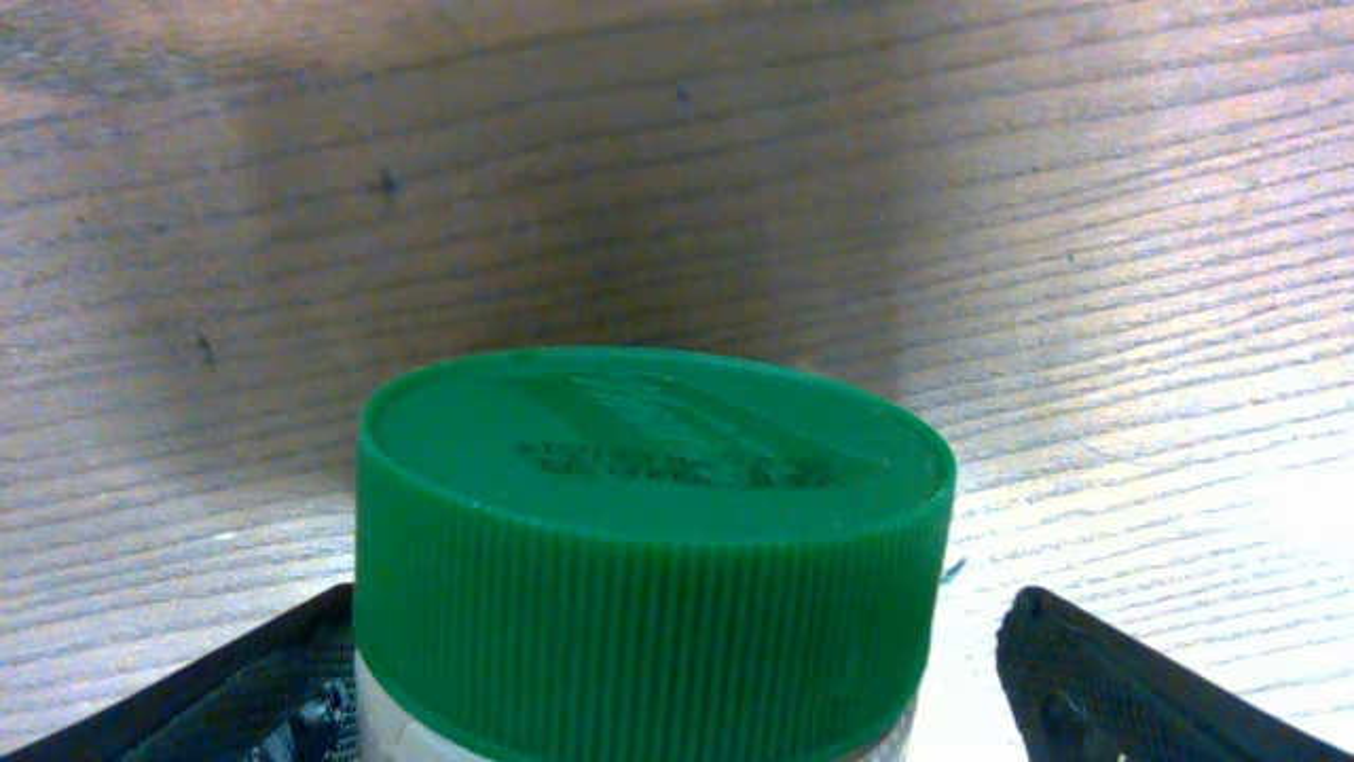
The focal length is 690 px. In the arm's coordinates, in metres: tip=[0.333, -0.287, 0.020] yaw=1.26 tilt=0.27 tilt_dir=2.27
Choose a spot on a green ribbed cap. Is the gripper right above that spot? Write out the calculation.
Green ribbed cap: at (656, 517)
Going straight down, the gripper lands at: (654, 535)
Offset right in the picture: about -0.005 m
Offset up in the picture: about 0.027 m
Picture right, in the arm's axes = (cos(yaw), sin(yaw)) = (cos(1.26), sin(1.26)) = (0.306, 0.952)
Picture up, in the arm's axes = (-sin(yaw), cos(yaw)) = (-0.952, 0.306)
Move = offset right * picture right + offset up * picture up = -0.005 * (0.306, 0.952) + 0.027 * (-0.952, 0.306) = (-0.027, 0.004) m
Goal = tip + move = (0.333, -0.287) + (-0.027, 0.004) = (0.306, -0.283) m
Distance to move = sqrt((-0.027)^2 + 0.004^2) = 0.027 m
Lined up (within 0.02 m)? 0.027 >= 0.02, so no
